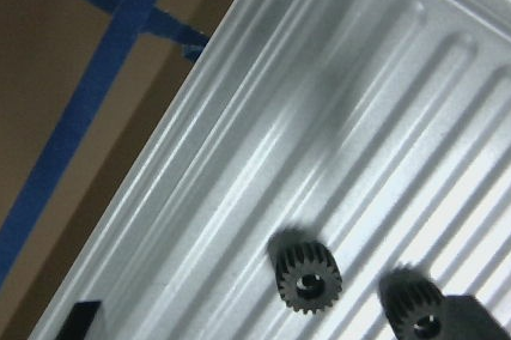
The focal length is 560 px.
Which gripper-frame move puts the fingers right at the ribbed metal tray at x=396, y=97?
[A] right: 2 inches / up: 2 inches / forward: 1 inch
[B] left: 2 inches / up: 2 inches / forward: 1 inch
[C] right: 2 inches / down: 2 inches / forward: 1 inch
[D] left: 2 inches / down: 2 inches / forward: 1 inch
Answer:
[A]
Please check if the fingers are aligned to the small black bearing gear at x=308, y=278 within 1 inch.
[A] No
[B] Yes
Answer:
[B]
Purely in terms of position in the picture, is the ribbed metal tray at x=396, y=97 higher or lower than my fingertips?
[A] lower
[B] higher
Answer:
[B]
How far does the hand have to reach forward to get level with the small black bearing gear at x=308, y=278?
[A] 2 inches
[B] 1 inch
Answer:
[B]
